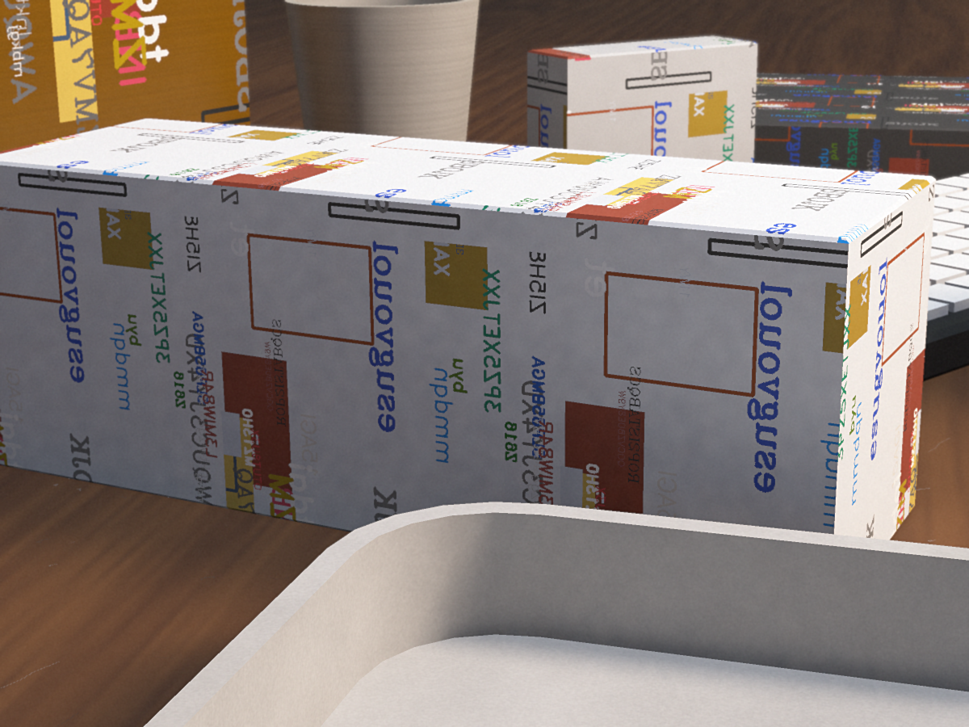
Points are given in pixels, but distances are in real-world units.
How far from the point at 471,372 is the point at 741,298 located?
0.061 meters

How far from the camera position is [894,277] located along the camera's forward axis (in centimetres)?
34.8

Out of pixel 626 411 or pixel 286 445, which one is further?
pixel 286 445

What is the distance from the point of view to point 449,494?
367 millimetres

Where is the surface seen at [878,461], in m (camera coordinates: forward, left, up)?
(0.355, -0.081, -0.020)

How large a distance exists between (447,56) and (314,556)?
260 millimetres

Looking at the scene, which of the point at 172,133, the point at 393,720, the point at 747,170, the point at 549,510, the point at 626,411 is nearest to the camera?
the point at 393,720

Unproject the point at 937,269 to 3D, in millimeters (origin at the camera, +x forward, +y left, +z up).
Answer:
(540, -141, 29)

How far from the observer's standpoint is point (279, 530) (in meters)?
0.384

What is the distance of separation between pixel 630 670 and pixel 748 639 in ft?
0.072

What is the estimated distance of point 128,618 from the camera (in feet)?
1.120

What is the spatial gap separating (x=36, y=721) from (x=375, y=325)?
4.30 inches

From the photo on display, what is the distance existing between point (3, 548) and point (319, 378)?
78 millimetres

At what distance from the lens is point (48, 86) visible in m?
0.517

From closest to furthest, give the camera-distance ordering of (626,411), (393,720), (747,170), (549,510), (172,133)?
(393,720), (549,510), (626,411), (747,170), (172,133)

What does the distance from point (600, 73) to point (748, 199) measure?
29.3cm

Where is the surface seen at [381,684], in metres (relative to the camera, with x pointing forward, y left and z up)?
(0.307, 0.018, -0.057)

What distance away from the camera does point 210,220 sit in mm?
377

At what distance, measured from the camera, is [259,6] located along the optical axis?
5.386 feet

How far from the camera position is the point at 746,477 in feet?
1.097

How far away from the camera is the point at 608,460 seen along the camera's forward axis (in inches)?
13.67

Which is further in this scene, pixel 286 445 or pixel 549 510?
pixel 286 445
